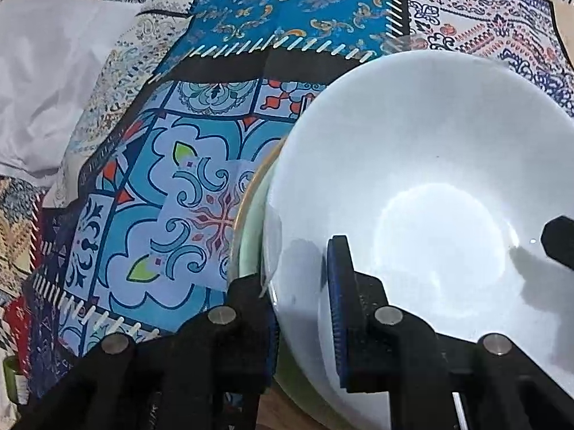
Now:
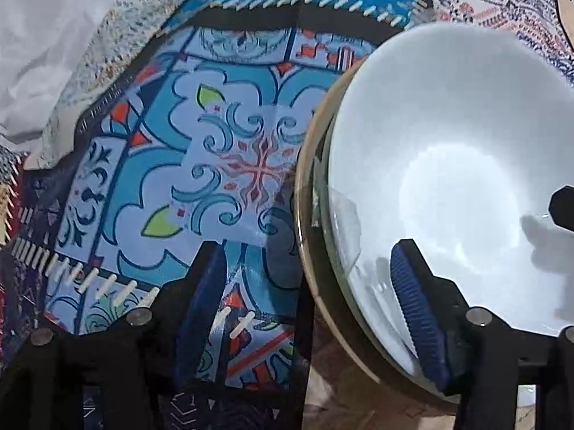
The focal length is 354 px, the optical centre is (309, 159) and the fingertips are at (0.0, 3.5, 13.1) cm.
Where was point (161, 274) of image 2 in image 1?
[142, 312]
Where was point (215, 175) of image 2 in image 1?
[186, 228]
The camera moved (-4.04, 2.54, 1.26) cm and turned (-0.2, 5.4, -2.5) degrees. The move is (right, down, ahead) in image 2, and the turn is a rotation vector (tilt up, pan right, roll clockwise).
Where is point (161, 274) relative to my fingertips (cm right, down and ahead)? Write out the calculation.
In image 1: (142, 312)
Lens distortion: too large to triangulate
Depth ≈ 13.1 cm
Right of the camera ≈ -6.1 cm
Down from the camera ≈ 4.7 cm
Offset = (right, down, depth) − fingertips = (-6.1, 4.7, 13.1) − (0.0, 3.5, 13.1) = (-6.1, 1.2, 0.0) cm
Between the fingers? no
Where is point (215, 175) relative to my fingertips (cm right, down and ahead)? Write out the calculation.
In image 1: (186, 228)
Lens distortion: too large to triangulate
Depth ≈ 15.6 cm
Right of the camera = (x − centre x) × depth / focal length = (215 − 309) × 15.6 / 354 = -4.1 cm
Down from the camera = (y − centre y) × depth / focal length = (175 − 159) × 15.6 / 354 = 0.7 cm
Offset = (right, down, depth) − fingertips = (-4.1, 0.7, 15.6) − (0.0, 3.5, 13.1) = (-4.1, -2.8, 2.5) cm
Between the fingers? no
